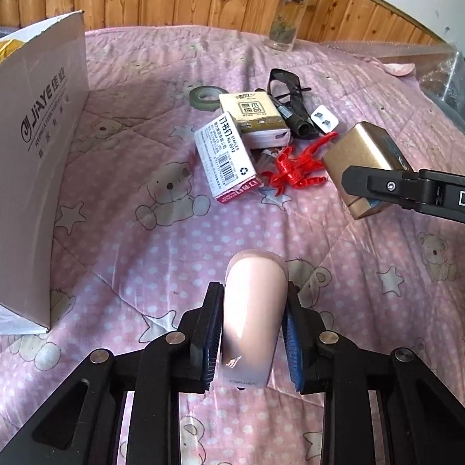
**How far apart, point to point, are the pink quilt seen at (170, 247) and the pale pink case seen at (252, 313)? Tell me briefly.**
Roughly 9.9 cm in a straight line.

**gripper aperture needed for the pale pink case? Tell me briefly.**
About 2.2 cm, judging by the image.

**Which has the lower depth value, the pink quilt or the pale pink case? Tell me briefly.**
The pale pink case, it seems.

